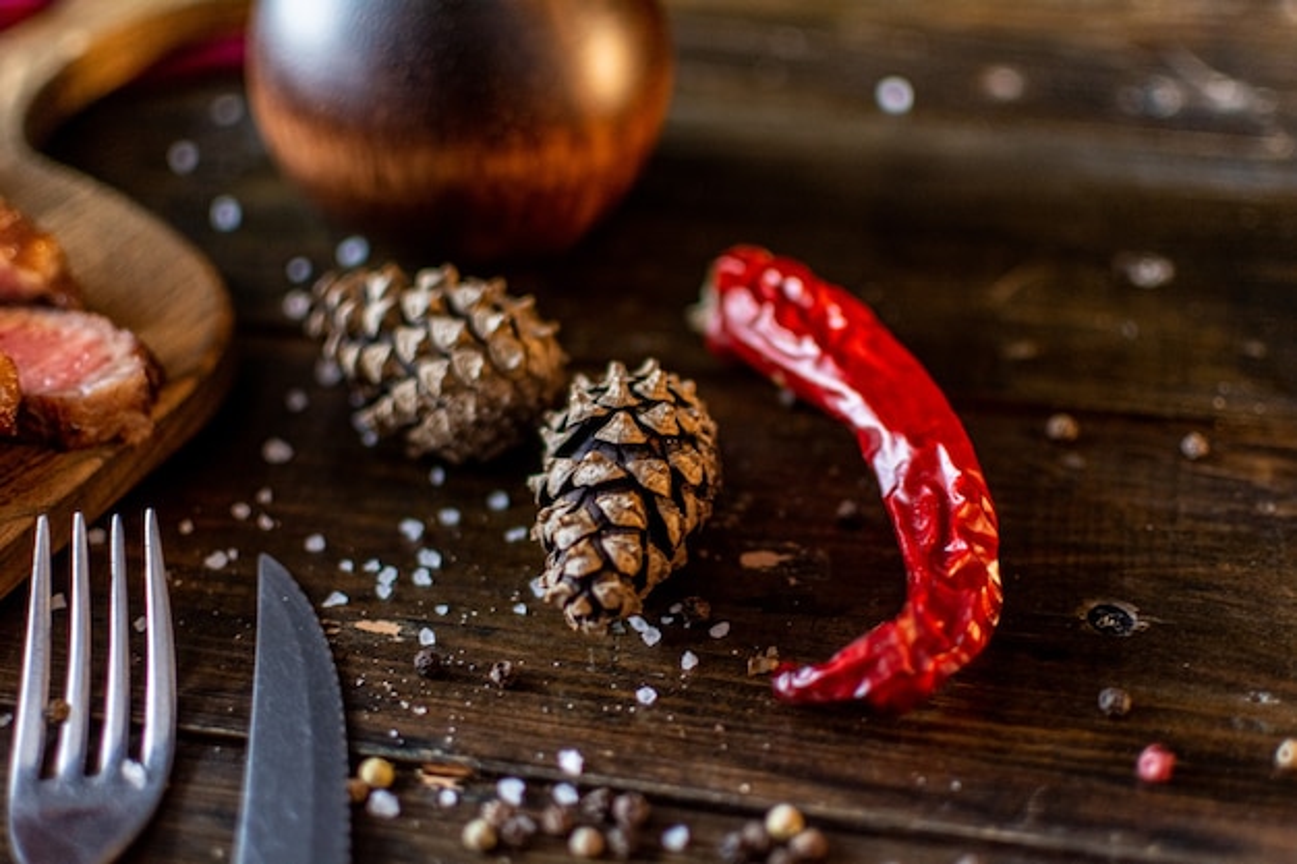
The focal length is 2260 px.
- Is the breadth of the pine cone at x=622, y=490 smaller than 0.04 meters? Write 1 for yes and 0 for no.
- 1
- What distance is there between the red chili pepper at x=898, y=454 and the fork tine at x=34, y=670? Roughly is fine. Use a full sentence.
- The segment joining the red chili pepper at x=898, y=454 and the fork tine at x=34, y=670 has a length of 0.14 meters.
